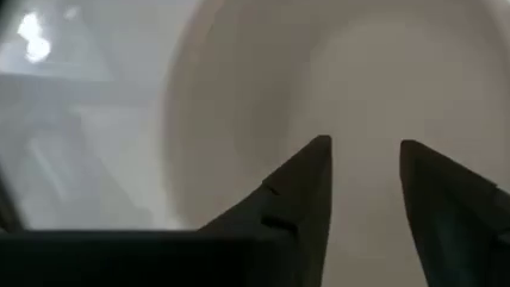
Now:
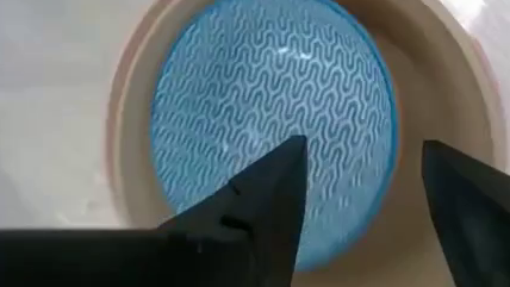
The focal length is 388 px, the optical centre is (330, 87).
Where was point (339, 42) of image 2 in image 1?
moved
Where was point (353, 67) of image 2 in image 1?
moved
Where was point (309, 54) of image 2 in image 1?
moved
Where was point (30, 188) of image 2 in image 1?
[112, 185]
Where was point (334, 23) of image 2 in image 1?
moved
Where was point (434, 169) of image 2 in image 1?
on the gripper
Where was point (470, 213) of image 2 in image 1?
on the gripper
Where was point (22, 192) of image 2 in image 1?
[106, 188]
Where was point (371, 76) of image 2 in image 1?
moved
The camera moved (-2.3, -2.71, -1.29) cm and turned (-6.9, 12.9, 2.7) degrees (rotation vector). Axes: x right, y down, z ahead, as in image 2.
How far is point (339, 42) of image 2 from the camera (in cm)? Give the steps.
Match in image 1: it moved, so can't triangulate
Estimated depth ~ 16.8 cm
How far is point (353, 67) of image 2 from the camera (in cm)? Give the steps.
Match in image 1: it moved, so can't triangulate
Estimated depth ~ 16.6 cm
